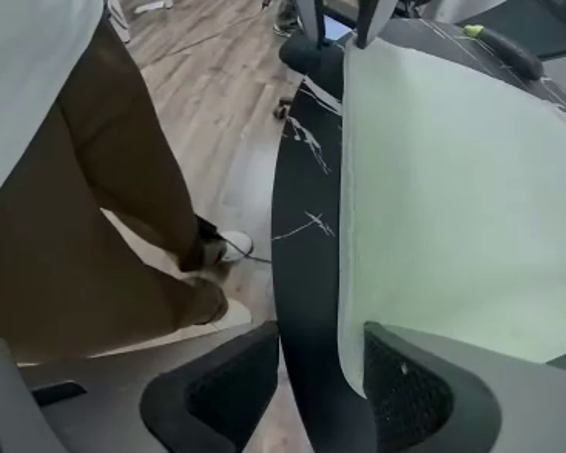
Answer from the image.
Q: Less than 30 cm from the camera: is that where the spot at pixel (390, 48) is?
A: Yep.
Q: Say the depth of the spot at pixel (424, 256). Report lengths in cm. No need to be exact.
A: 11 cm.
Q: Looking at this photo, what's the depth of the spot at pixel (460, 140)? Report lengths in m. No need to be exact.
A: 0.13 m.
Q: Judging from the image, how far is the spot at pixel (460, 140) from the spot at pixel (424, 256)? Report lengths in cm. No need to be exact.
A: 9 cm.
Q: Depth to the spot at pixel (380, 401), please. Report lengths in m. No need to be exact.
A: 0.08 m.
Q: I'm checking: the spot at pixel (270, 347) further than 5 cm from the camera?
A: Yep.
